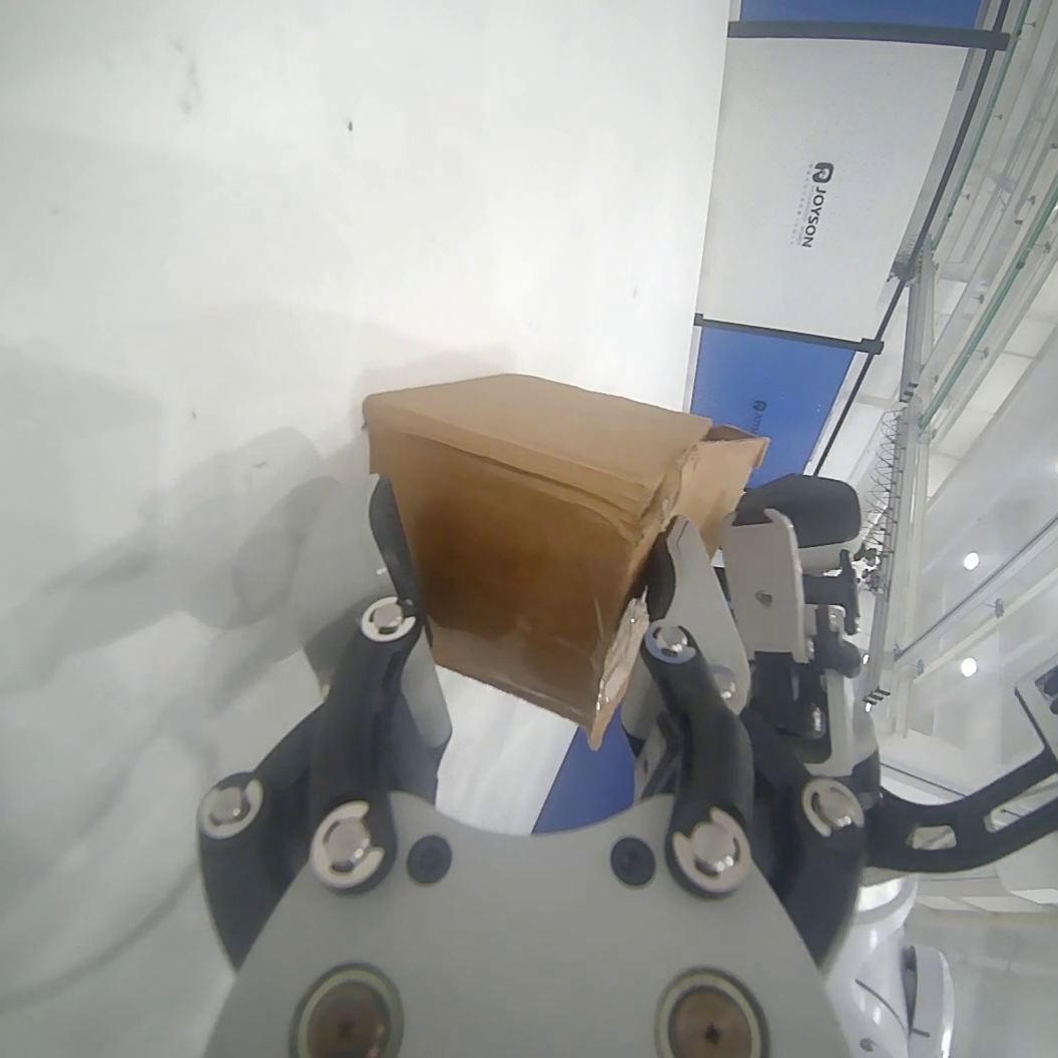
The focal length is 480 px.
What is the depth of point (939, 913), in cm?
462.0
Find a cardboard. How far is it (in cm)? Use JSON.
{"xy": [538, 494], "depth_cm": 11.0}
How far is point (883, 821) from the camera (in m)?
0.186
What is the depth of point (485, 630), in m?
0.131
